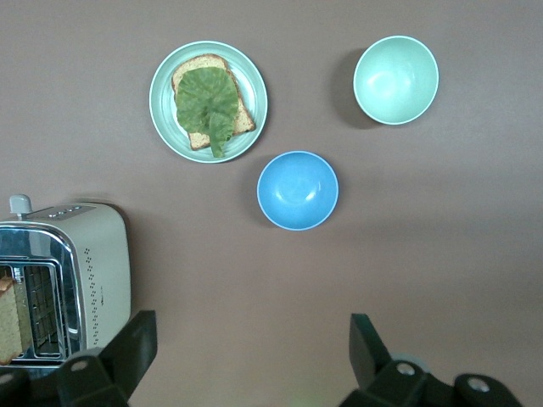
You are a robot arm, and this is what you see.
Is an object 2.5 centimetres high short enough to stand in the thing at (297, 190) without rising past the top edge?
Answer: yes
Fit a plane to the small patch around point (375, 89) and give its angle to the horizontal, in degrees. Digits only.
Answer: 7
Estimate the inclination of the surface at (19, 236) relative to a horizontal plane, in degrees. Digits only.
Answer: 8
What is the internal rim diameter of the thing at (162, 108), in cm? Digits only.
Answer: 18.8
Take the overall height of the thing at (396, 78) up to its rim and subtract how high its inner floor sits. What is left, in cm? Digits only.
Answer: 4.6
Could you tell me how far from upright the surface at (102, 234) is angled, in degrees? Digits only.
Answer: 1
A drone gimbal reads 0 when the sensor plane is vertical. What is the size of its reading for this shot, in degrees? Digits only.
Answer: 80
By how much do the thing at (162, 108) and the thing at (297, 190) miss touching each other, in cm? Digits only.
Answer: 4.5
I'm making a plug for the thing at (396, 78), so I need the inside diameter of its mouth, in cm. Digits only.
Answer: 12.6
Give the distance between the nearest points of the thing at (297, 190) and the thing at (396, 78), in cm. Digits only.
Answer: 10.4
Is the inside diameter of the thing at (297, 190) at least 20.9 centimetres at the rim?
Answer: no
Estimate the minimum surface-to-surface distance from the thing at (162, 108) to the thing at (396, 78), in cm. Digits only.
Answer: 14.2
